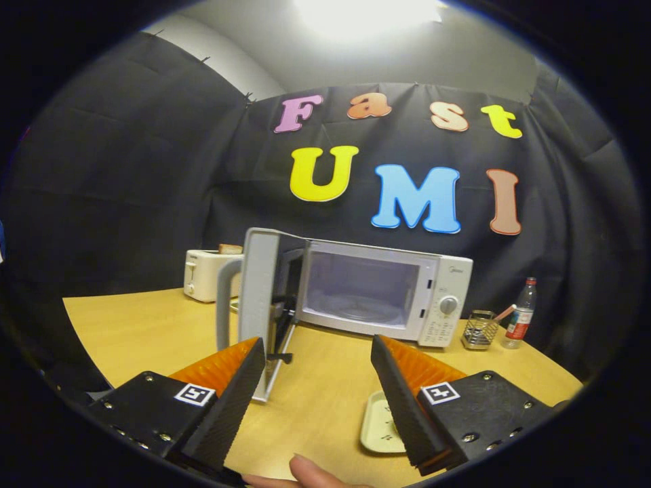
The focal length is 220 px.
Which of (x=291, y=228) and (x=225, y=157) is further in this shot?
(x=225, y=157)

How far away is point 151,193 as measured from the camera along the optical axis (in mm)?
715

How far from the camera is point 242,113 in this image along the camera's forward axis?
1.084m

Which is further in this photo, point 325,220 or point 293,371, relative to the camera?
point 325,220

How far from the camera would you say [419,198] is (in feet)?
2.510

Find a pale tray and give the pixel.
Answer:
(381, 423)

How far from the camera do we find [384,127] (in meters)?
0.850

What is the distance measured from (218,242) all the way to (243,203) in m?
0.257

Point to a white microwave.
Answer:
[385, 291]

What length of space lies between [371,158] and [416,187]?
23.4cm

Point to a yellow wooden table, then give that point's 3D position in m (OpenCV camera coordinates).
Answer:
[328,400], at (0.006, 0.249, 0.234)

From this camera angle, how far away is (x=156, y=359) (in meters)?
0.228

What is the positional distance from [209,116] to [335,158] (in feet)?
2.466

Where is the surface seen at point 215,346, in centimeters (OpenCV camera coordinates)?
(-20.5, 21.8, 33.5)

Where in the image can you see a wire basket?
(480, 331)

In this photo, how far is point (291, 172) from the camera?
37.58 inches

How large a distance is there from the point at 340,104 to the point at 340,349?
1.215 meters

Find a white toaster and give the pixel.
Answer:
(207, 273)

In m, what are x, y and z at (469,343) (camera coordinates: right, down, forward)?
(0.362, 0.279, 0.411)

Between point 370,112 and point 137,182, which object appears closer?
point 137,182

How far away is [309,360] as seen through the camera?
347 mm

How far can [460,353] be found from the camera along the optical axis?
0.392 metres

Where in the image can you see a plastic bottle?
[521,314]
